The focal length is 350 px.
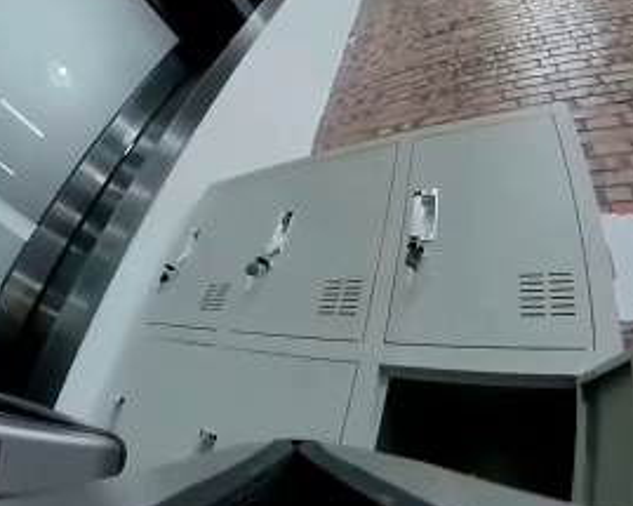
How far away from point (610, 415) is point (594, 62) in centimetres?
141.9

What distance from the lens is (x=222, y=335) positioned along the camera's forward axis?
625 mm

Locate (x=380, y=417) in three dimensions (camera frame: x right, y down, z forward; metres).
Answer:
(0.083, 0.212, 0.427)

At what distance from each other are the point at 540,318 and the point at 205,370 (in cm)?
52.6

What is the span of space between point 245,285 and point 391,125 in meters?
1.04

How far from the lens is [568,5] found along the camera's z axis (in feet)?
4.31

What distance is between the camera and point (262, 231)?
73.9 cm

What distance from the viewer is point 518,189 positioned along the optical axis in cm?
49.2

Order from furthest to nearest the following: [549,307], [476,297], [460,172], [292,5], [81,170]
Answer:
[292,5] > [81,170] > [460,172] > [476,297] > [549,307]

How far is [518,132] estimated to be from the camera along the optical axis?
0.55 m

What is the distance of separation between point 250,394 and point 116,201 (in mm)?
601

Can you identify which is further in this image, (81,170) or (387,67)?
(387,67)

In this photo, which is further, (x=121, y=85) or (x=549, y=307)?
(x=121, y=85)

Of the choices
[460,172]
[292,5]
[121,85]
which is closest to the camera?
[460,172]

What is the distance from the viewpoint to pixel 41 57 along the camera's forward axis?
0.81 meters

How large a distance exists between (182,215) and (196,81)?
46.6 centimetres

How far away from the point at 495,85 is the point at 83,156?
1463 millimetres

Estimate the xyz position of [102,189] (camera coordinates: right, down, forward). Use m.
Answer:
(-0.620, -0.190, 0.933)

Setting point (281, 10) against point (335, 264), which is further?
point (281, 10)

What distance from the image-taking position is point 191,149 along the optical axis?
3.328 feet

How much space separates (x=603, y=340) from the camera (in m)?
0.33

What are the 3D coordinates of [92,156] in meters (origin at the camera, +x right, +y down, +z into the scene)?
(-0.650, -0.288, 0.921)

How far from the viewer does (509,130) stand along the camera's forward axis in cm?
56.3
